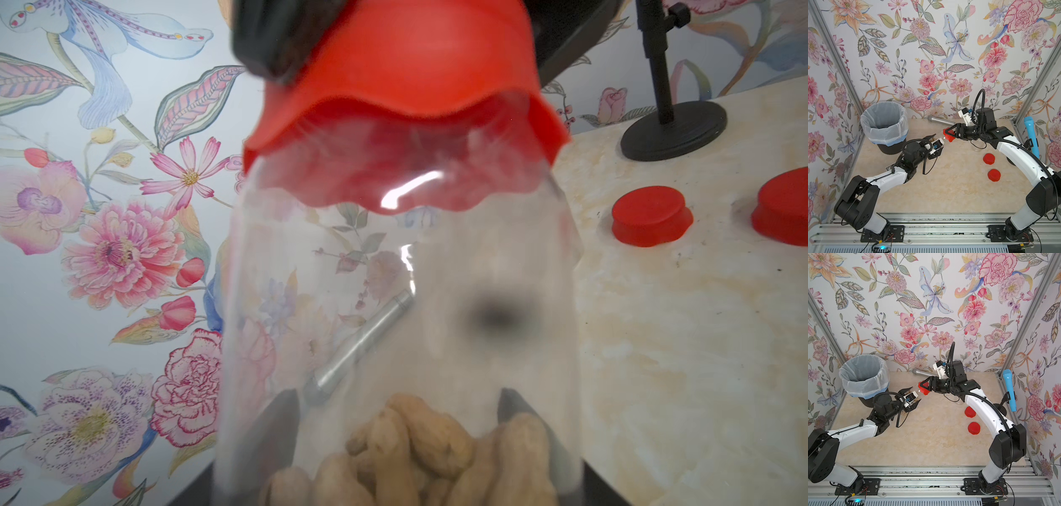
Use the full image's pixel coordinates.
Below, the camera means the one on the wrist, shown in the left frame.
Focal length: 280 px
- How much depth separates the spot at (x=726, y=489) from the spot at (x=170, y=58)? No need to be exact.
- About 18 cm.
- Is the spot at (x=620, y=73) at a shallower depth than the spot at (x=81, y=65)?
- No.
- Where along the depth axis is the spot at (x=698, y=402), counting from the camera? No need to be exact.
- About 22 cm.
